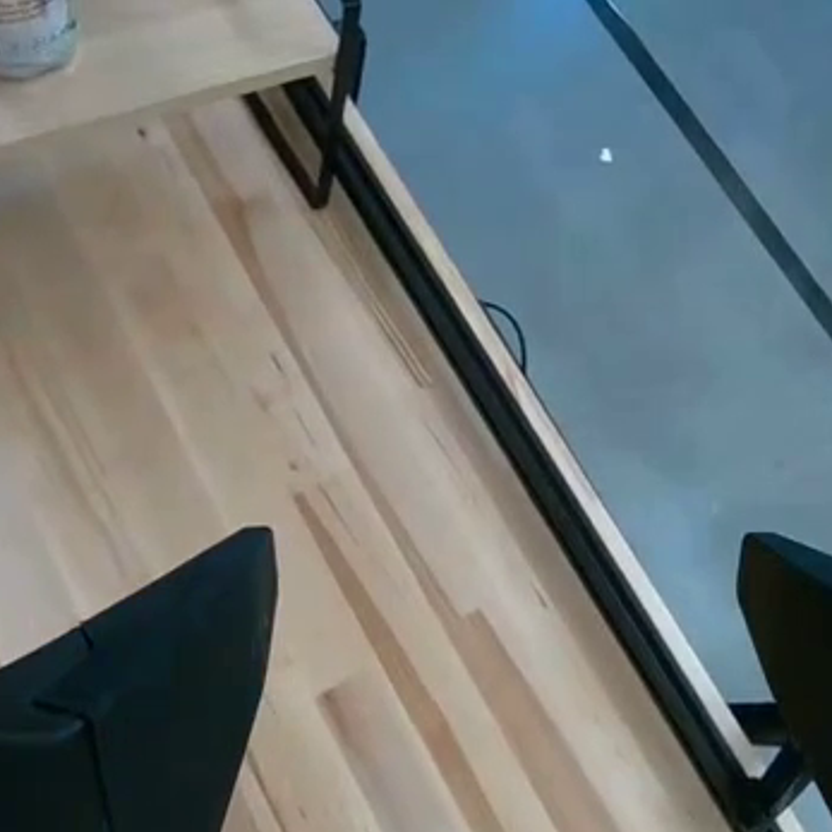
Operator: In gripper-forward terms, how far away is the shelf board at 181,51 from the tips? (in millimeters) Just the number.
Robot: 350
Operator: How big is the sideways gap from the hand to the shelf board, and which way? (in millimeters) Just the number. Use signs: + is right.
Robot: -154
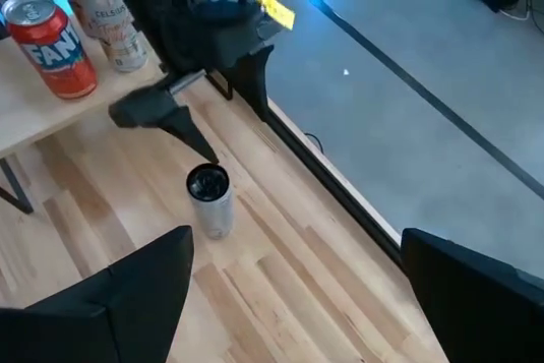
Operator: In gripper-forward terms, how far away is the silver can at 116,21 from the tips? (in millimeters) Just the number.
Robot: 370
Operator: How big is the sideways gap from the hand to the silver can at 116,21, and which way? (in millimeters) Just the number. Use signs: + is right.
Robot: -215
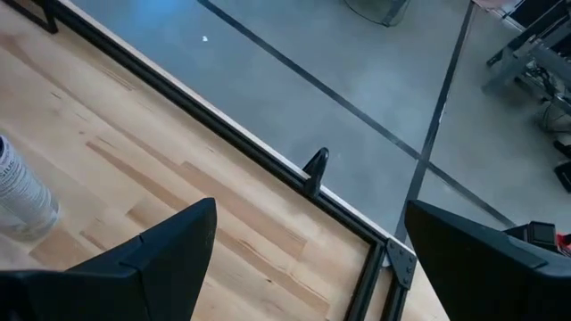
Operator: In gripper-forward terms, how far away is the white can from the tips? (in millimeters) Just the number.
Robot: 147
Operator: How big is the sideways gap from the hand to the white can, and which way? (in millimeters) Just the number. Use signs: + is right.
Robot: -265
